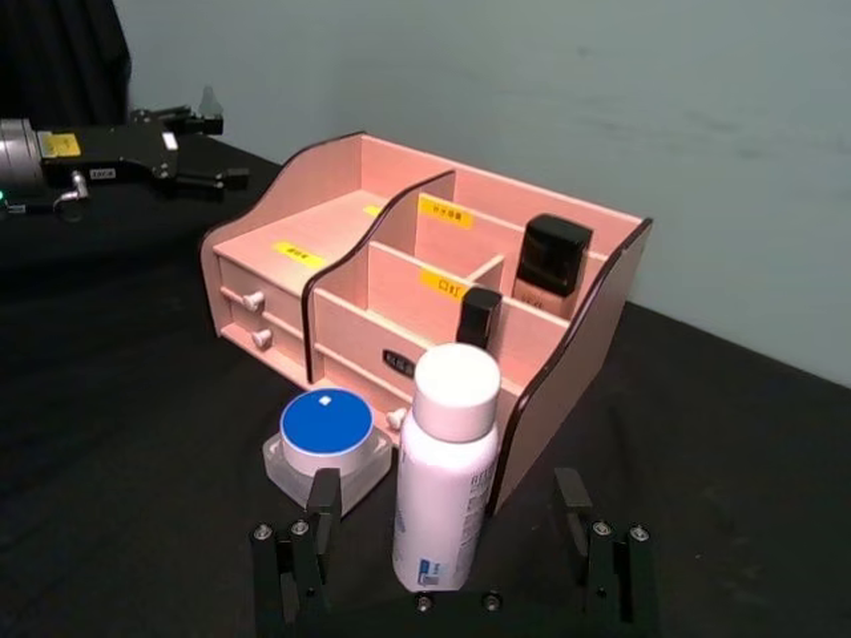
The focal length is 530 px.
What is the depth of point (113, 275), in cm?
51.2
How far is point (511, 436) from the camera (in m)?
0.28
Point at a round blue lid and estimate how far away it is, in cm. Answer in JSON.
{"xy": [323, 422], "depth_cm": 30.3}
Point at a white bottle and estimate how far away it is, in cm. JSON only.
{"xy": [450, 437], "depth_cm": 21.1}
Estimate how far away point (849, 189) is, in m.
0.40
